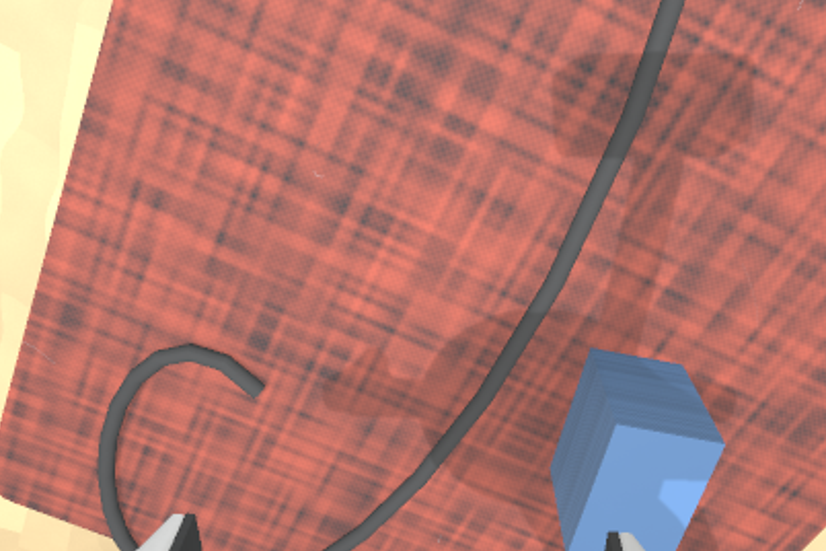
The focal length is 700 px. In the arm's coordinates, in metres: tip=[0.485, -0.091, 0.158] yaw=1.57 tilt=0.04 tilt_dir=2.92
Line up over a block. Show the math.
Block: pixel (631, 455)
Spot straight below the gripper: (422, 283)
Offset right in the image ≈ 0.070 m
Offset up in the image ≈ -0.038 m
Image right, in the arm's axes = (cos(yaw), sin(yaw)) = (cos(1.57), sin(1.57)) = (0.001, 1.000)
Image up, in the arm's axes = (-sin(yaw), cos(yaw)) = (-1.000, 0.001)
Move = offset right · image right + offset up · image up = 0.070 · (0.001, 1.000) + (-0.038) · (-1.000, 0.001) = (0.038, 0.070) m
New position = tip + move = (0.485, -0.091) + (0.038, 0.070) = (0.523, -0.021) m
Length of the move = √(0.038² + 0.070²) = 0.080 m
Lined up before moving (within 0.02 m)? 0.080 ≥ 0.02, so no
